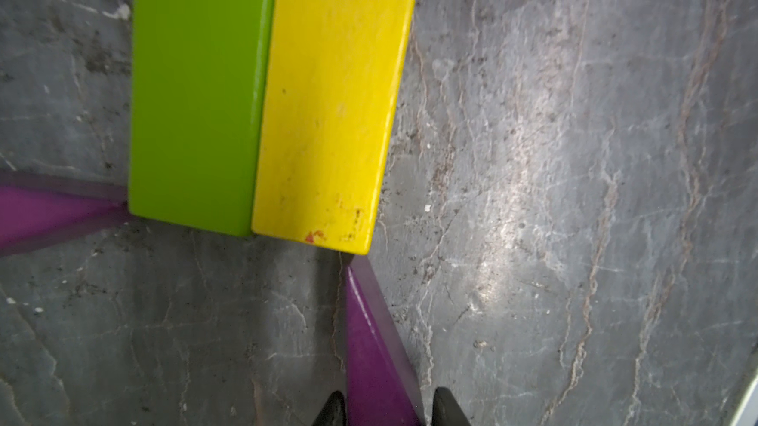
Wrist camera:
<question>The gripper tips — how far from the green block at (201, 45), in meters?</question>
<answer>0.105m</answer>
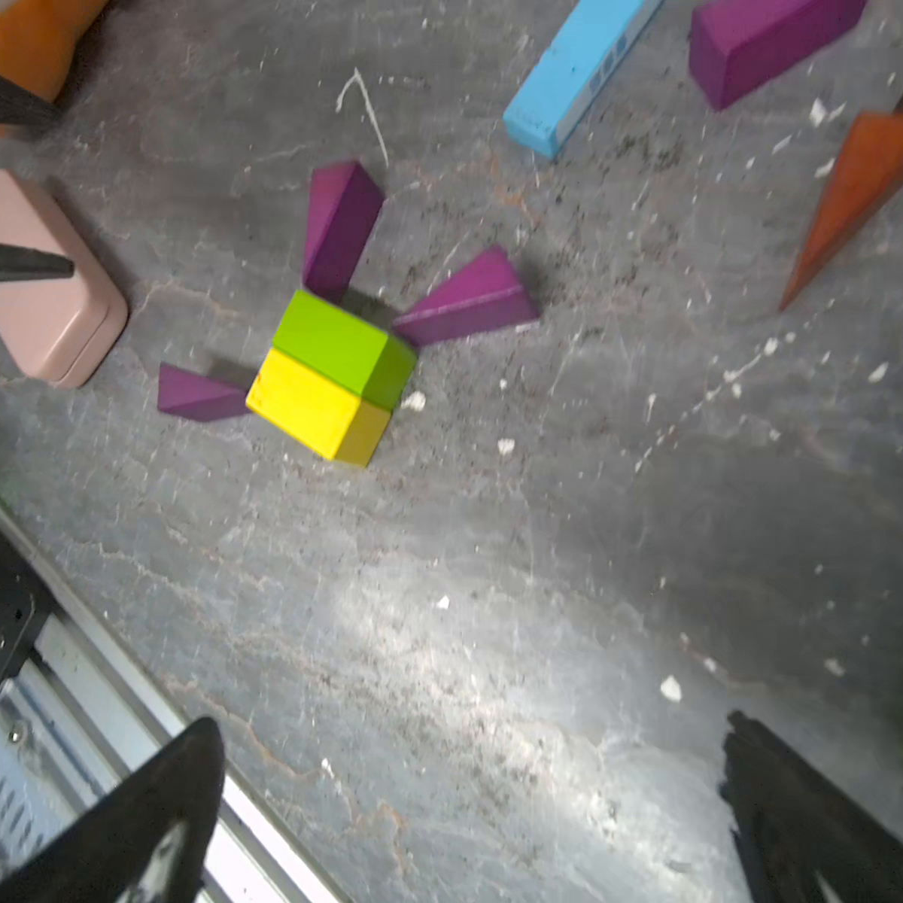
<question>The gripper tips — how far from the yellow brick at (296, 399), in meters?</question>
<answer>0.180m</answer>
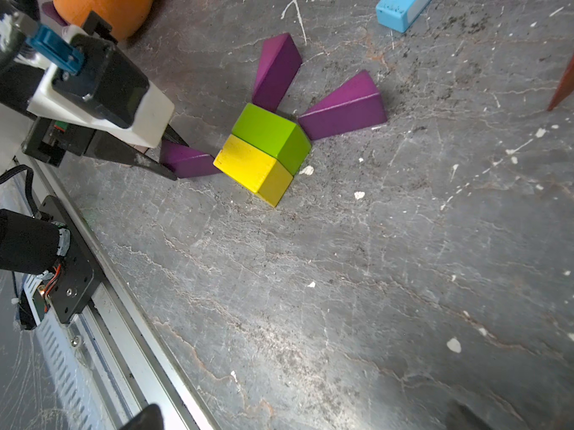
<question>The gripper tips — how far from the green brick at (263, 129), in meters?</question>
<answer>0.201m</answer>
